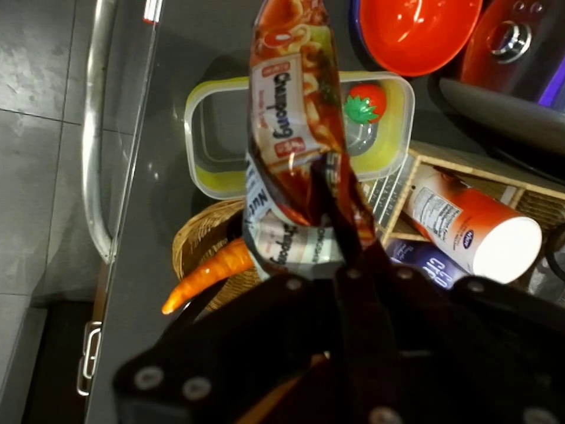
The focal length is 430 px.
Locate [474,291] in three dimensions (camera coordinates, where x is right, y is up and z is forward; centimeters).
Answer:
(5.2, -2.2, 11.8)

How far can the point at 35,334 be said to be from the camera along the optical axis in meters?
1.266

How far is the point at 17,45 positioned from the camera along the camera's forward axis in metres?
1.075

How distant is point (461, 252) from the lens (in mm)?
434

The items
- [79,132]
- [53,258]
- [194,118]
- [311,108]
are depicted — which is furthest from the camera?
[53,258]

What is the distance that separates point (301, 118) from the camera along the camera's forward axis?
6.10 inches

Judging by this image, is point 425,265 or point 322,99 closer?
point 322,99

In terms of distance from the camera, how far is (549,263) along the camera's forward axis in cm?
53.0

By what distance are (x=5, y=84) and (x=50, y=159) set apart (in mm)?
221

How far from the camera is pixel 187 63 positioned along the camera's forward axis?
0.433 m

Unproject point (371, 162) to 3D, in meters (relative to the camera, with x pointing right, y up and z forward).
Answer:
(0.105, 0.058, 0.511)

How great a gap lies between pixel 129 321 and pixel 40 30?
889 mm

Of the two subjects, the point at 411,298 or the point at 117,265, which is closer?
the point at 411,298

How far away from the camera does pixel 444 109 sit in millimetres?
553

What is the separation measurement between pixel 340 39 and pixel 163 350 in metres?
0.450

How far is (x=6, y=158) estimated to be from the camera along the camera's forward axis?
1.182m

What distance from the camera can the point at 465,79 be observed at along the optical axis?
0.463 metres

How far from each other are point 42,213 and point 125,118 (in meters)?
0.414

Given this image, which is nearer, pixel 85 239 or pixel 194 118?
pixel 194 118

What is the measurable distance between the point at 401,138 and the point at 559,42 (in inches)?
6.42

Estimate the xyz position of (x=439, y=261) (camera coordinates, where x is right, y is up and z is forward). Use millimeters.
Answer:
(181, -56, 498)

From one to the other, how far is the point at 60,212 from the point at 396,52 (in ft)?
3.790

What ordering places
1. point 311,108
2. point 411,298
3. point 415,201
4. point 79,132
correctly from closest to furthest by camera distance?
point 411,298
point 311,108
point 415,201
point 79,132
